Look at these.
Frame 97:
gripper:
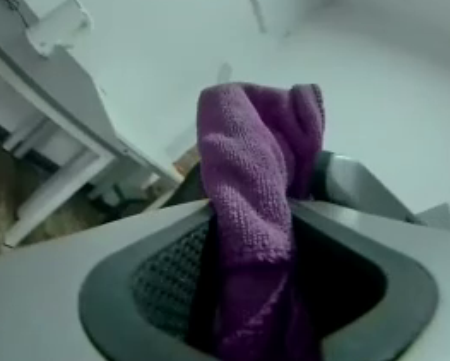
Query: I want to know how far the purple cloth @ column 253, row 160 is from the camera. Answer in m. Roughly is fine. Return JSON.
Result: {"result_m": 0.1}
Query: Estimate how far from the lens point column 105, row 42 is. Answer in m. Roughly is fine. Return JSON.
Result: {"result_m": 1.4}
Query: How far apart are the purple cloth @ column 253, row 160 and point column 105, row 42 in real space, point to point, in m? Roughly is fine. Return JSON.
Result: {"result_m": 1.7}
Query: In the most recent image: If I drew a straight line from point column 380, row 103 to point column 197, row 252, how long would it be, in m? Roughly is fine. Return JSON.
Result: {"result_m": 2.0}
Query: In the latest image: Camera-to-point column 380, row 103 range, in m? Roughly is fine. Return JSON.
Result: {"result_m": 1.7}
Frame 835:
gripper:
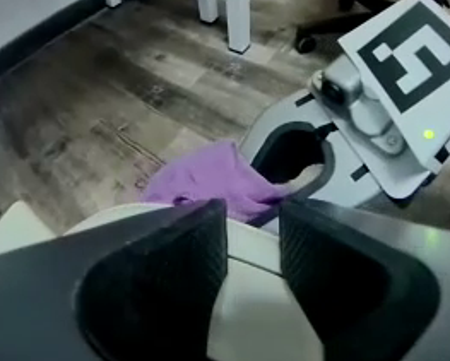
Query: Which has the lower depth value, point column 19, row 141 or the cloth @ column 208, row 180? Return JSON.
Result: {"result": "cloth @ column 208, row 180"}
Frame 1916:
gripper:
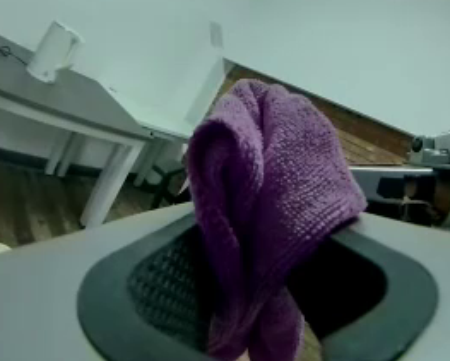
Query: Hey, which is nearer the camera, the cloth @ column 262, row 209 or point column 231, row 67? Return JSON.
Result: {"result": "cloth @ column 262, row 209"}
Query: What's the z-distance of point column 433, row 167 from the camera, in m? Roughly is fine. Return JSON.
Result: {"result_m": 0.2}
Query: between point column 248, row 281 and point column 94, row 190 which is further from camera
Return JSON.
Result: {"result": "point column 94, row 190"}
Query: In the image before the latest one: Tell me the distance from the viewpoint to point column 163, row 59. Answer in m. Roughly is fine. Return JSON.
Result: {"result_m": 0.8}
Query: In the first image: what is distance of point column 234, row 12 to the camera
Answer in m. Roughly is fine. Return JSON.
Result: {"result_m": 1.8}
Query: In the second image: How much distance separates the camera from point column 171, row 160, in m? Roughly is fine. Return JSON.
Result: {"result_m": 0.6}
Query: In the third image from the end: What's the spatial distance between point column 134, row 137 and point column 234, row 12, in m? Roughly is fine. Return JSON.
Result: {"result_m": 1.3}
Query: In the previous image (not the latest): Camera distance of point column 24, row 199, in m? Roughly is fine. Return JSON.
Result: {"result_m": 0.6}
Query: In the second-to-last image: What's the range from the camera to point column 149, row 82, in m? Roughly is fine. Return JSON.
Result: {"result_m": 0.7}
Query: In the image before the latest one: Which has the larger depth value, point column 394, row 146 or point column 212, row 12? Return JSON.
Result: {"result": "point column 212, row 12"}
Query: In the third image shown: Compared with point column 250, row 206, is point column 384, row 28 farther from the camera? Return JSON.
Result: {"result": true}
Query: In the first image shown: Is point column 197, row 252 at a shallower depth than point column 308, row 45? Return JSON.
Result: {"result": true}
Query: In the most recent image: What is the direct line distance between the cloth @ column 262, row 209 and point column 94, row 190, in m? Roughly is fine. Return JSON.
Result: {"result_m": 1.6}
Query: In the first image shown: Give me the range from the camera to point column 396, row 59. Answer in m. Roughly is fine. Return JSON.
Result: {"result_m": 1.7}
